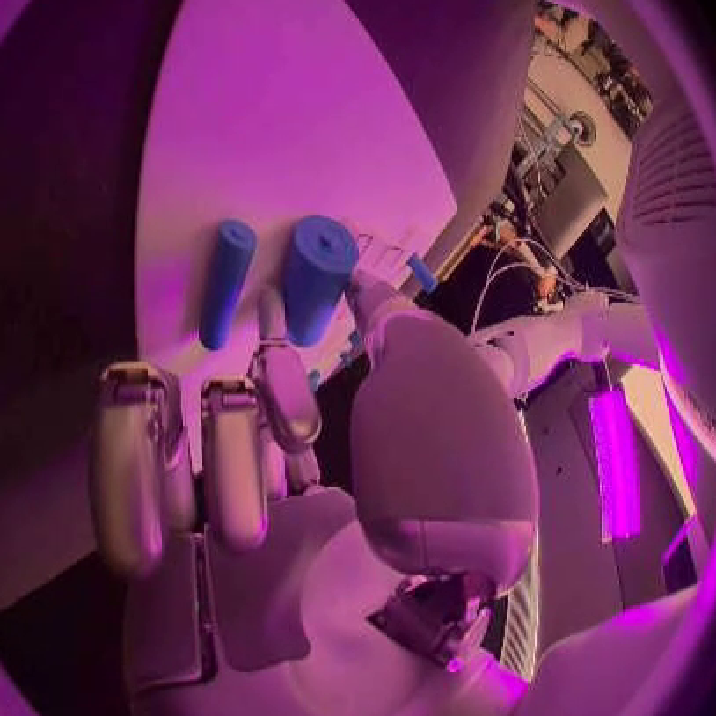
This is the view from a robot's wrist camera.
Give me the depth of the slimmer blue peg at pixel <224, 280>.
8.2 cm
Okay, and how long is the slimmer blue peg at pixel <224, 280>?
4.9 cm
